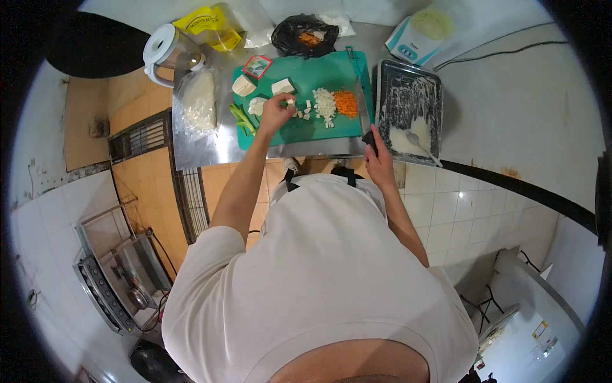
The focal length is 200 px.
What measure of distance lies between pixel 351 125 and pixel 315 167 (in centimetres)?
92.0

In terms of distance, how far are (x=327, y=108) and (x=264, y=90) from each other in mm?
216

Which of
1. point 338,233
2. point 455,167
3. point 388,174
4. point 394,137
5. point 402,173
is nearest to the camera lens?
point 338,233

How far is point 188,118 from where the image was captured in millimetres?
575

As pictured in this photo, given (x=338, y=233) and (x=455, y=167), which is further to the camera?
(x=455, y=167)

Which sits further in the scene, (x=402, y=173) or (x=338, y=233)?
(x=402, y=173)

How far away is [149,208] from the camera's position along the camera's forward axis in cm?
169.4

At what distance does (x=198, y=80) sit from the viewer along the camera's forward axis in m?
0.530

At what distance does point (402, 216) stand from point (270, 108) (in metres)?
0.439

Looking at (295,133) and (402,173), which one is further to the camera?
(402,173)

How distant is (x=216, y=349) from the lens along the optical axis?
134 millimetres

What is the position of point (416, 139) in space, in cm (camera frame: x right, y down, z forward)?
(37.2, -20.9, 59.4)

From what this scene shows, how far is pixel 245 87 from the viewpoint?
506 mm

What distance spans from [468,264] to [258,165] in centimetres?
261.2

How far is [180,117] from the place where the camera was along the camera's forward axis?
54.3 centimetres

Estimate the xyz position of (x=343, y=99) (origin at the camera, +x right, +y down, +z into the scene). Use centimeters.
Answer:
(10.4, -31.1, 54.6)

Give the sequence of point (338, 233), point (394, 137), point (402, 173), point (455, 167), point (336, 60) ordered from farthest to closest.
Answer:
point (402, 173) > point (455, 167) > point (394, 137) > point (336, 60) > point (338, 233)

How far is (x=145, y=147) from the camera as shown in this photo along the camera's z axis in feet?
5.172

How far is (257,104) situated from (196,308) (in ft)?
1.813

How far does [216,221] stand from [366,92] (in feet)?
1.863

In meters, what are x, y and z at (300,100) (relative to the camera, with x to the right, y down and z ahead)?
(-0.031, -0.311, 0.564)

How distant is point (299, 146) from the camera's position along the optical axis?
137.3 centimetres

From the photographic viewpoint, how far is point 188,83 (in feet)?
1.724
